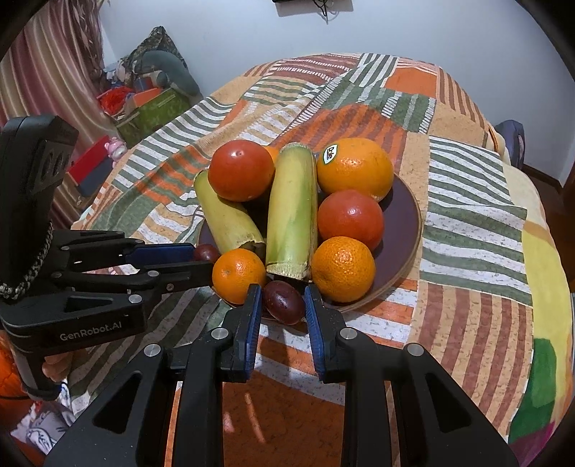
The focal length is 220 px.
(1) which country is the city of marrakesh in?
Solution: marrakesh is in morocco.
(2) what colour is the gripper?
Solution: the gripper is black.
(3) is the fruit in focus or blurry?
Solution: the fruit looks sharp and in focus.
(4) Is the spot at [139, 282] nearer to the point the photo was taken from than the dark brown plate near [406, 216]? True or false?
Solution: true
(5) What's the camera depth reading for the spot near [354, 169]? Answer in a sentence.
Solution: The distance from the camera to the spot near [354, 169] is 0.152 m.
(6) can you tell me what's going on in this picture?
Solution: a black gripper is reaching into a dark bowl of fruit that sits on a striped, patterned cloth.
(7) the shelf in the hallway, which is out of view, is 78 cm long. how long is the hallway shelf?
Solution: the hallway shelf is 78 cm long.
